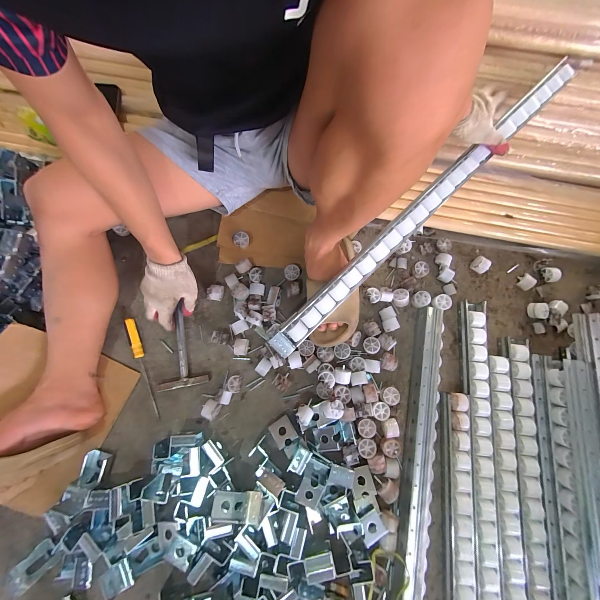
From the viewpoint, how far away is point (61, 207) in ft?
1.369

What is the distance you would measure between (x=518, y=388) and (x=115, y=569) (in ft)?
2.734

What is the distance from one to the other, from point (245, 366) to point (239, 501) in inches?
9.61

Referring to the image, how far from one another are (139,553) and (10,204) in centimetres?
70.7

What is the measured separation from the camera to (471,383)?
0.527m

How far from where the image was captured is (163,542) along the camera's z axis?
1.538 ft

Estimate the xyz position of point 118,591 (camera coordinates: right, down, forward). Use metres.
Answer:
(-0.316, 0.508, 0.445)

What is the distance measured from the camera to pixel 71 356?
1.569 feet

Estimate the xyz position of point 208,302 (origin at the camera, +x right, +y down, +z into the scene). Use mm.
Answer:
(-210, 6, 588)

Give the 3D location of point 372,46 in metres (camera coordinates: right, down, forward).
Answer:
(0.046, -0.161, 0.164)

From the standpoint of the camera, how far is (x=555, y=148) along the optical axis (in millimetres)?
643

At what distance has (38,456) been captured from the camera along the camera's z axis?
0.438 meters

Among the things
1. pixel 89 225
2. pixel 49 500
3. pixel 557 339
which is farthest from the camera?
pixel 557 339

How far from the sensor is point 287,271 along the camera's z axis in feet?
1.911

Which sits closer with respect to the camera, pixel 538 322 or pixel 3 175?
pixel 3 175

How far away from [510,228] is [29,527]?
1.239 meters

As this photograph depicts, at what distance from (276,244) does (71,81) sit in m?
0.400

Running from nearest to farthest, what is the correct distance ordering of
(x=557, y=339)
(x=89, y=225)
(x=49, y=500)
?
(x=89, y=225) < (x=49, y=500) < (x=557, y=339)

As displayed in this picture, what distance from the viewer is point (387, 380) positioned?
21.95 inches

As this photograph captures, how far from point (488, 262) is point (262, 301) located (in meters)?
0.522

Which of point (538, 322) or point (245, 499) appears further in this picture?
point (538, 322)

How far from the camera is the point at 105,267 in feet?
1.669

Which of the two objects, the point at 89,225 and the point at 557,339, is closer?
the point at 89,225
